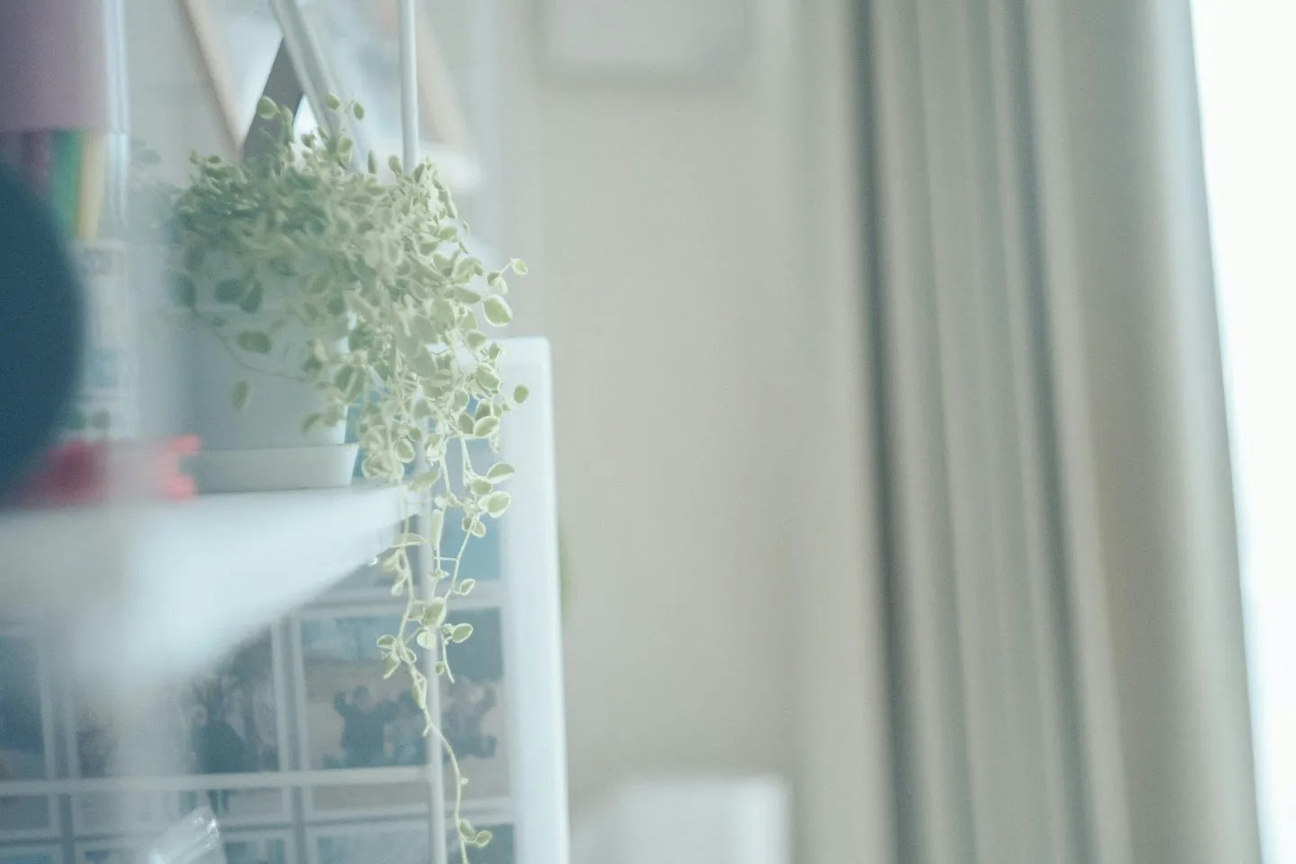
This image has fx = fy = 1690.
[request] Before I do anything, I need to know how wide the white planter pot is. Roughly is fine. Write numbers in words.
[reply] Eleven centimetres.
